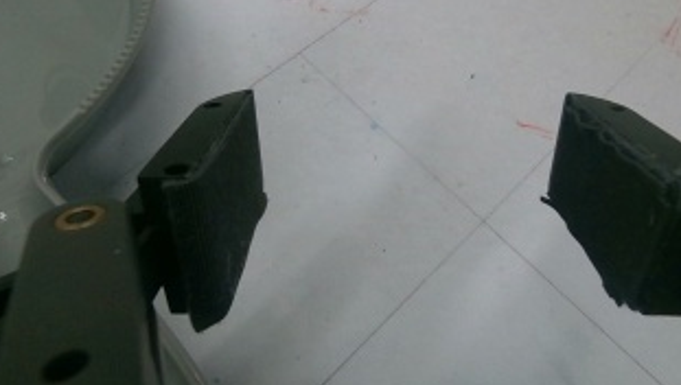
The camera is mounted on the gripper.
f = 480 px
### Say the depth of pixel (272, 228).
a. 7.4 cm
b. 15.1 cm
b

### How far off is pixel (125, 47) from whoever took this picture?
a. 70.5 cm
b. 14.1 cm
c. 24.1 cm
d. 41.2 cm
b

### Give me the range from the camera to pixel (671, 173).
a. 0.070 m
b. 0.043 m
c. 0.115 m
a

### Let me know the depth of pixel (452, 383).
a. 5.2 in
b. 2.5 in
a

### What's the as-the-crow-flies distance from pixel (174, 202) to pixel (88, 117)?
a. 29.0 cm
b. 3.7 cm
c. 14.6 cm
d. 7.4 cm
d

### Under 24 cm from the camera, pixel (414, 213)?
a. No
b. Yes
b

